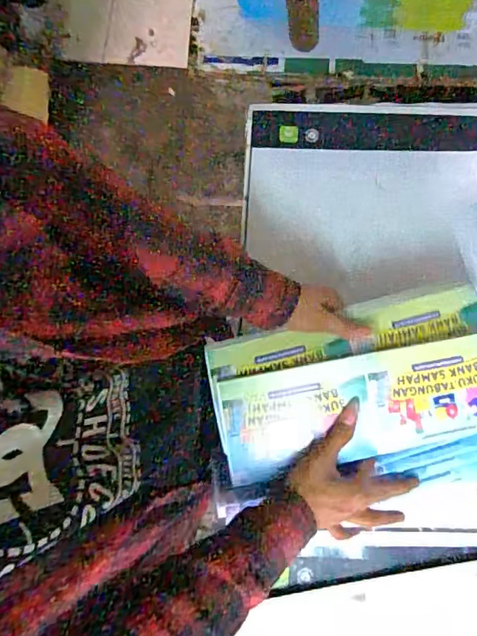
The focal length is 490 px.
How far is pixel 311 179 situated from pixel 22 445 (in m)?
0.500

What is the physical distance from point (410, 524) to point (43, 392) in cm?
47.4

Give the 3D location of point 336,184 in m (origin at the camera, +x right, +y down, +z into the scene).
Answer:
(0.142, -0.195, 0.670)

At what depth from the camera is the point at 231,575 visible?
459 millimetres

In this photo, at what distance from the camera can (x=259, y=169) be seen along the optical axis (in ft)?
2.236

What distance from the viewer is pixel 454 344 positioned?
0.495 m

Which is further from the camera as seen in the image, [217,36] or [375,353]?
[217,36]

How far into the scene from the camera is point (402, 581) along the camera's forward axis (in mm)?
609

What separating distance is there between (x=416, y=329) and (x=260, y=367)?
0.173 meters

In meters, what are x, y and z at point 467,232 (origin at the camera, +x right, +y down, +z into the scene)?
(0.317, -0.120, 0.624)

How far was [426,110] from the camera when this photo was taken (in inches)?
24.72

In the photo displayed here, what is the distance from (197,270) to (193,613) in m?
0.276

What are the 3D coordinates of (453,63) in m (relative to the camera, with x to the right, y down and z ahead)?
(0.309, -0.368, 0.614)

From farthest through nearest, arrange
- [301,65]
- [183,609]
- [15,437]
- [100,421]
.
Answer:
1. [301,65]
2. [183,609]
3. [100,421]
4. [15,437]

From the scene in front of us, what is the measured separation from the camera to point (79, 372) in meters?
0.361

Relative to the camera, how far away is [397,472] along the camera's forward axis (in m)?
0.555

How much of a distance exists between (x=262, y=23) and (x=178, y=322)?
0.425 metres

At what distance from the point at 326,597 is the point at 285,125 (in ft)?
1.957

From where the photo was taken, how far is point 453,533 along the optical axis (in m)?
0.610

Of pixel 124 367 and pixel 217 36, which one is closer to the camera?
pixel 124 367

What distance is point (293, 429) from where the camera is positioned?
1.762 feet

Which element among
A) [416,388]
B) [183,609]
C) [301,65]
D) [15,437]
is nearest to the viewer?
[15,437]

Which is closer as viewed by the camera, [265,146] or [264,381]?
[264,381]
